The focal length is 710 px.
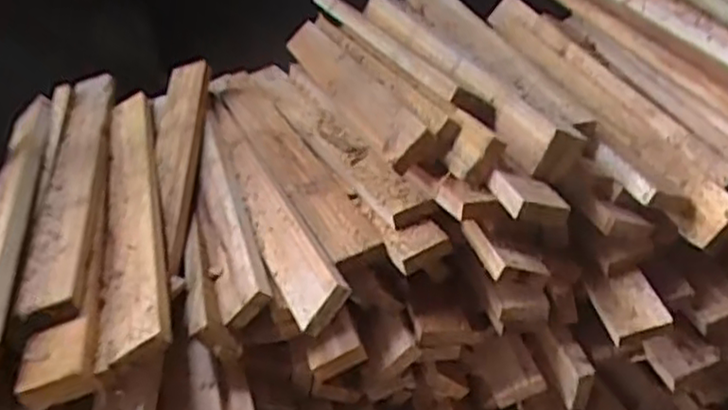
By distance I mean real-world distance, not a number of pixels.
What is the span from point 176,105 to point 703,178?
66.4 cm

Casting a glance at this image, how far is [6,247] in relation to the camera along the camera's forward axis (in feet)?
2.208

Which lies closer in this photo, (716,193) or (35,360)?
(35,360)

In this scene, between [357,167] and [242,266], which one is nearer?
[242,266]

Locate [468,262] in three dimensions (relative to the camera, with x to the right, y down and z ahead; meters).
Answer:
(0.107, 0.059, 0.726)

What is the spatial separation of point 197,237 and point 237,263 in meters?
0.096

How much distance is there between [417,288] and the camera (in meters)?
0.735

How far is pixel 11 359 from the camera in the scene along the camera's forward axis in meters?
0.624

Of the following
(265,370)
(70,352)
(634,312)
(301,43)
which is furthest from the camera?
(301,43)

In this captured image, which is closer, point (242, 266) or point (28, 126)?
point (242, 266)

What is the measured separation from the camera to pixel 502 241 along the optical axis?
0.687 m

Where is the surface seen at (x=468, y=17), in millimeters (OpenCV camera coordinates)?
(150, -269, 1014)

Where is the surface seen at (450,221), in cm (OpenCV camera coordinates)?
(8.4, 1.6, 68.5)

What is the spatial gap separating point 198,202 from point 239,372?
0.800 feet

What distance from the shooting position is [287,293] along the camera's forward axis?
0.677 m

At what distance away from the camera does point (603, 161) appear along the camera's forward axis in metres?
0.706

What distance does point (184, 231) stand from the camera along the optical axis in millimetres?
795

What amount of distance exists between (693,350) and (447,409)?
0.853 feet

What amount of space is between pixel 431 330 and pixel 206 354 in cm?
21.6

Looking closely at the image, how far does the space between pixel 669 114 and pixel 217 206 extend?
1.708 feet

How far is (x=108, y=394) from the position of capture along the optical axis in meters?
0.611

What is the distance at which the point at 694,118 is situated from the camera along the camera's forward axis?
0.783 meters

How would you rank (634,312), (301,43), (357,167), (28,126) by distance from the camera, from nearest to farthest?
1. (634,312)
2. (357,167)
3. (28,126)
4. (301,43)
